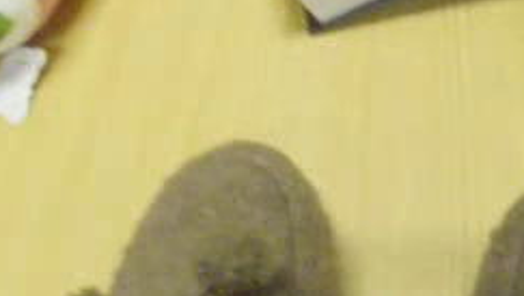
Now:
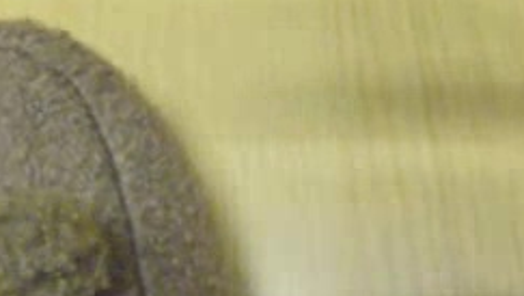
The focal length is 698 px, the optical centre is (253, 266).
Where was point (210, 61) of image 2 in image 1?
out of view
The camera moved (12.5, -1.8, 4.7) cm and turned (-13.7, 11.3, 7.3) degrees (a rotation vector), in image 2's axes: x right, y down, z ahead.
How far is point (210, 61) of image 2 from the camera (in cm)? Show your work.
Same point in image 1: out of view, so can't triangulate
Depth by eye ≈ 20.4 cm
